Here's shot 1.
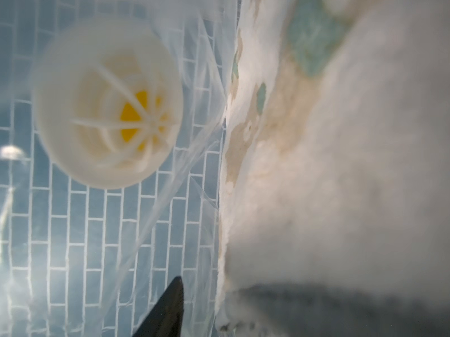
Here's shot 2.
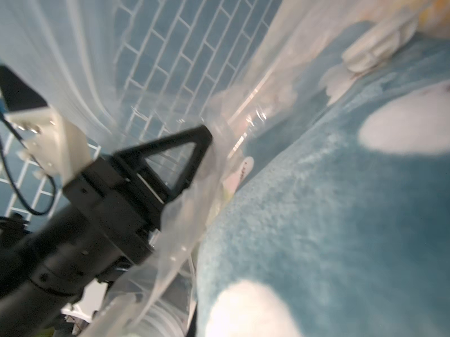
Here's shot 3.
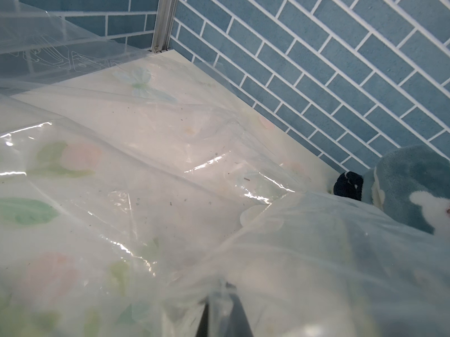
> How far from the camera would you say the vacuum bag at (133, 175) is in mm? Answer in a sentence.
From where the picture was taken, the vacuum bag at (133, 175) is about 240 mm away.
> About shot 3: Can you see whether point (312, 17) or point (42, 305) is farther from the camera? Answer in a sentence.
Between point (312, 17) and point (42, 305), the object deeper in the scene is point (312, 17).
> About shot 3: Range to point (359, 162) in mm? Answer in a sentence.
Point (359, 162) sits 548 mm from the camera.
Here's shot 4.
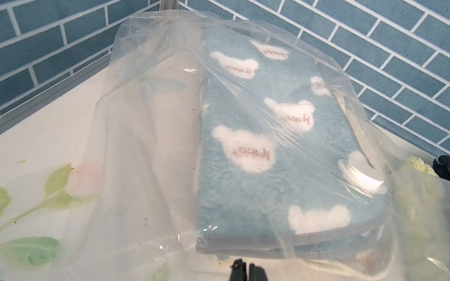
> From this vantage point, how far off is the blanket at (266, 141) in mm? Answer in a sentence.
The blanket at (266, 141) has a depth from the camera of 270 mm.
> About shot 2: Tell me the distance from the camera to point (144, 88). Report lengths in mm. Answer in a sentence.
The distance from the camera to point (144, 88) is 510 mm.
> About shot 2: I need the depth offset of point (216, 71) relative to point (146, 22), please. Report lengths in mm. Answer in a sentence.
The offset in depth of point (216, 71) relative to point (146, 22) is 113 mm.
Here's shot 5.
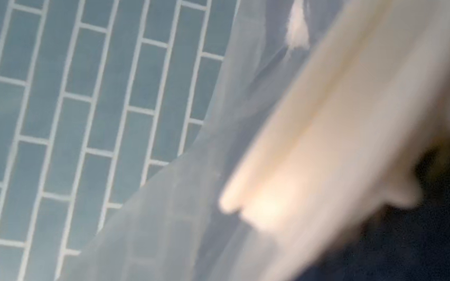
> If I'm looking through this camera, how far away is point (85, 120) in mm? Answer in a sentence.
Point (85, 120) has a depth from the camera of 530 mm.
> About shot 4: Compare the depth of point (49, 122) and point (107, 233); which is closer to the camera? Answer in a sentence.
Looking at point (49, 122) and point (107, 233), the camera sits closer to point (107, 233).
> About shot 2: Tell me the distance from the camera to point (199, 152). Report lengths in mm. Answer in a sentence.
Relative to the camera, point (199, 152) sits at a depth of 145 mm.
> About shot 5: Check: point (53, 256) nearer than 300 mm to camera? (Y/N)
N
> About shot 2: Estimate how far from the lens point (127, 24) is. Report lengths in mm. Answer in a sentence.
Along the camera's viewing axis, point (127, 24) is 454 mm out.
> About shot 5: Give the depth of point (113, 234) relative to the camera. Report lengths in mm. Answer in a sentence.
Seen from the camera, point (113, 234) lies at a depth of 518 mm.
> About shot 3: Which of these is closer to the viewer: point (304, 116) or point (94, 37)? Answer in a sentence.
Of point (304, 116) and point (94, 37), the camera is closer to point (94, 37).
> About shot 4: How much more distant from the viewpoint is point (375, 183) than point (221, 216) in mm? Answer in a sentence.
Compared with point (221, 216), point (375, 183) is farther from the lens by 58 mm.
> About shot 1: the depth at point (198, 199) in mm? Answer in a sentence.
Relative to the camera, point (198, 199) sits at a depth of 534 mm.
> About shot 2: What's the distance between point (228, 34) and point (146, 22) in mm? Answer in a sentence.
A straight line from point (228, 34) to point (146, 22) would be 231 mm long.
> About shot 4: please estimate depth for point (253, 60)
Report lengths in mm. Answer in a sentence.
Relative to the camera, point (253, 60) sits at a depth of 368 mm.
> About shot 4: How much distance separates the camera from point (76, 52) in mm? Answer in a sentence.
Along the camera's viewing axis, point (76, 52) is 422 mm out.
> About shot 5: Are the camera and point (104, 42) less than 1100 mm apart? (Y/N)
Y
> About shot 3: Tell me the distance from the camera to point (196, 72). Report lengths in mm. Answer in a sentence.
The distance between the lens and point (196, 72) is 520 mm.
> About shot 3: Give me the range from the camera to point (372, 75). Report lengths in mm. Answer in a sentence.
From where the picture was taken, point (372, 75) is about 439 mm away.
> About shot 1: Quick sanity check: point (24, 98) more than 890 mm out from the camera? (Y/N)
N
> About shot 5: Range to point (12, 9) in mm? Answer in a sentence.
Point (12, 9) has a depth from the camera of 537 mm.
